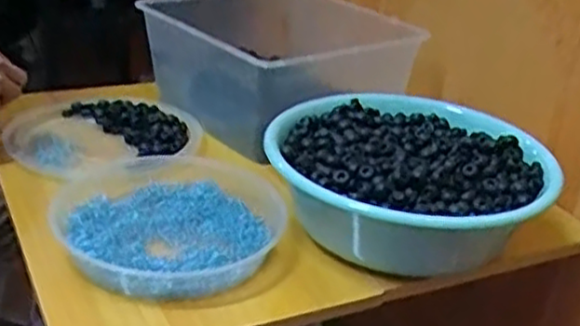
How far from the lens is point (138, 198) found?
729 mm

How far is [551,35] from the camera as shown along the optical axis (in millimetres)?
752

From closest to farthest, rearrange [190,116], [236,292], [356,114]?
[236,292], [356,114], [190,116]

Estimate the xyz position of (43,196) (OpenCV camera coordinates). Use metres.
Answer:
(-0.253, 0.034, 0.770)

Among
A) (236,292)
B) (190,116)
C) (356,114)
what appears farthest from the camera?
(190,116)

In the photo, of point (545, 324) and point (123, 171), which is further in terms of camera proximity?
point (545, 324)

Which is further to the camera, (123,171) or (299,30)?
(299,30)

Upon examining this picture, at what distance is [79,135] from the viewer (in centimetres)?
80.5

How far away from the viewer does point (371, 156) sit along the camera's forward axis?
703 mm

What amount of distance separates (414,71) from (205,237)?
36.3 cm

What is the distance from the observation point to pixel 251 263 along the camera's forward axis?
0.650 m

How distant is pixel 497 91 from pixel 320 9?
23.5 cm

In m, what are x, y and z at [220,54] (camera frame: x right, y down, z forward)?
(-0.069, -0.107, 0.738)

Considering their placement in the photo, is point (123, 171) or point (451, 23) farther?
point (451, 23)

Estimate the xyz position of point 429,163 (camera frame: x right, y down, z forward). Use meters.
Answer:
(0.131, 0.000, 0.699)

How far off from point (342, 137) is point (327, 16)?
246 mm

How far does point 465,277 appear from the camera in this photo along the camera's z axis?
2.370 ft

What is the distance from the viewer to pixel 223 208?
0.735 meters

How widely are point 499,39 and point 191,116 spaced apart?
35.8cm

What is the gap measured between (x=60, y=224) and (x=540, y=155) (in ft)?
1.454

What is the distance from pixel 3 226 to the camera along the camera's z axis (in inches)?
38.32

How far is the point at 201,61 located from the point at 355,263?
27.9 cm

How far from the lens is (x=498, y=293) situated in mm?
904
